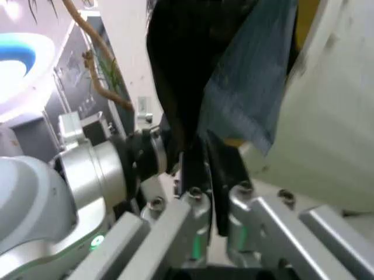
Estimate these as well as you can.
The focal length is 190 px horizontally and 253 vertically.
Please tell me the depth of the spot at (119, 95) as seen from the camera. ~137.8 cm
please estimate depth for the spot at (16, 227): ~15.6 cm
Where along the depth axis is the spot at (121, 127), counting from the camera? ~157.0 cm
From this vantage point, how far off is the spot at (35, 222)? ~16.3 cm
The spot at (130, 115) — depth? ~151.5 cm
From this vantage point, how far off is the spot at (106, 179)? ~21.3 cm
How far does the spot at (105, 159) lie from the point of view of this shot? ~21.9 cm
